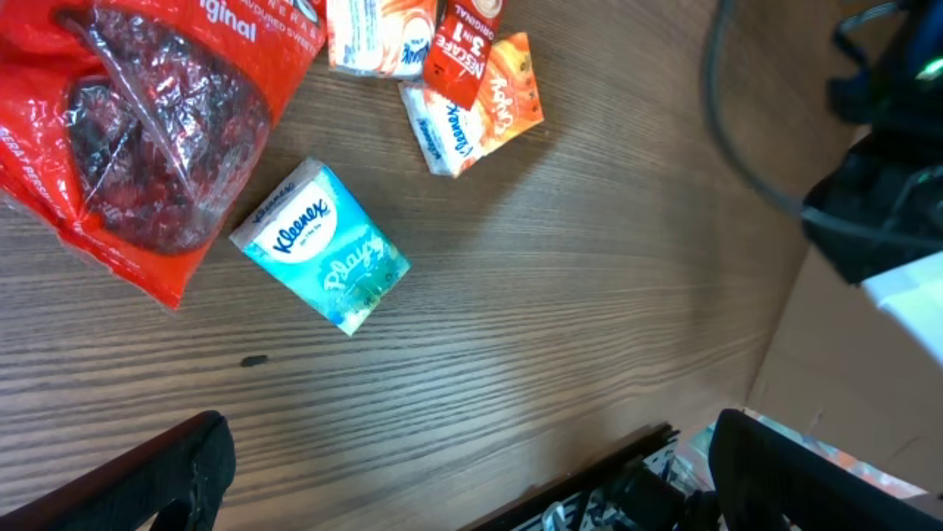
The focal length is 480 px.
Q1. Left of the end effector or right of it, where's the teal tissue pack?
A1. left

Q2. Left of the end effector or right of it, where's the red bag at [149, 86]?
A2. left

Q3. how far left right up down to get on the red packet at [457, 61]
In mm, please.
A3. left: 7 and up: 60

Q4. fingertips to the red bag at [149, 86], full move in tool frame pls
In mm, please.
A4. left: 93, up: 59 and forward: 76

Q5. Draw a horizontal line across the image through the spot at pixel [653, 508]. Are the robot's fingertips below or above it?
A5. above

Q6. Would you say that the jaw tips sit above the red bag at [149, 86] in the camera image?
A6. no

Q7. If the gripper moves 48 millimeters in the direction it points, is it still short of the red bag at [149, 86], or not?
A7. yes

